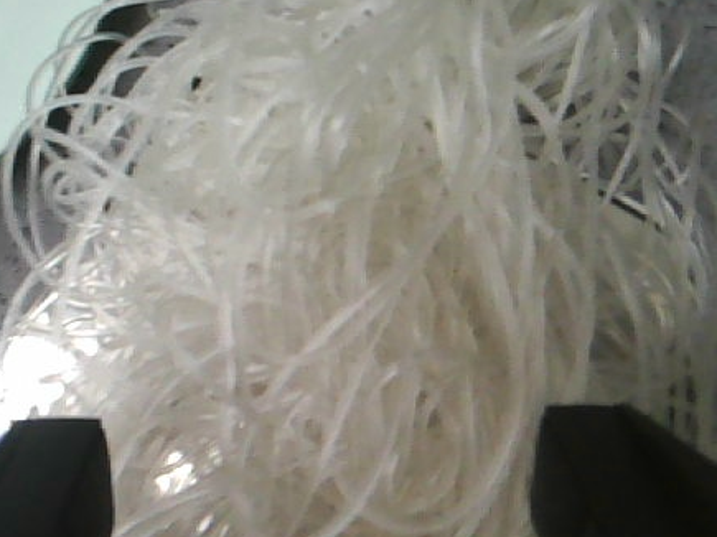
Q1. Give me the range from the camera to the spot at (454, 379). No need to be exact. Use a full sentence.
A1. Relative to the camera, the spot at (454, 379) sits at a depth of 176 mm.

Q2. The spot at (134, 203) closer than the vermicelli at pixel (358, 254)?
A2. No.

Q3. closest to cam between the spot at (454, 130) and the spot at (716, 81)? Use a full sentence.
A3. Between the spot at (454, 130) and the spot at (716, 81), the one more in the foreground is the spot at (454, 130).

Q4. From where this photo was taken, how far away is the spot at (76, 155)? No need to be exact. Use a full sentence.
A4. Relative to the camera, the spot at (76, 155) sits at a depth of 236 mm.

Q5. checking depth order, the spot at (691, 208) or the spot at (607, 318) nearer the camera? Use a full sentence.
A5. The nearer to the camera, of the spot at (691, 208) and the spot at (607, 318), is the spot at (607, 318).

Q6. What distance separates the vermicelli at pixel (358, 254) from the spot at (607, 318)? No need to be exact. Use a full sentence.
A6. The vermicelli at pixel (358, 254) and the spot at (607, 318) sit about 71 mm from each other.

